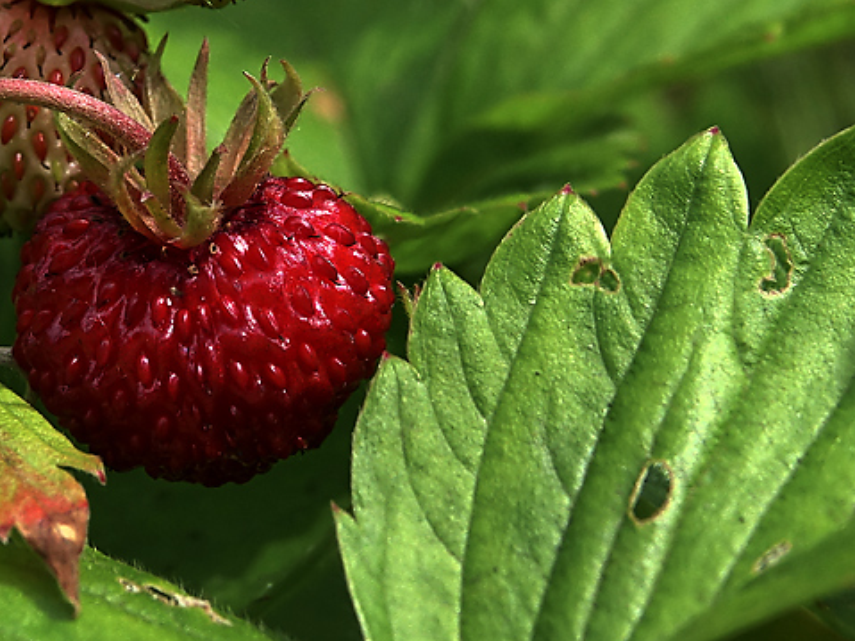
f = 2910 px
Judging by eye, the ripe red strawberry @ x=199, y=291 is 109 mm from the camera.
To grasp the ripe red strawberry @ x=199, y=291, the gripper must open about 14 mm.
The picture puts the unripe green strawberry @ x=20, y=133 at a depth of 116 mm.
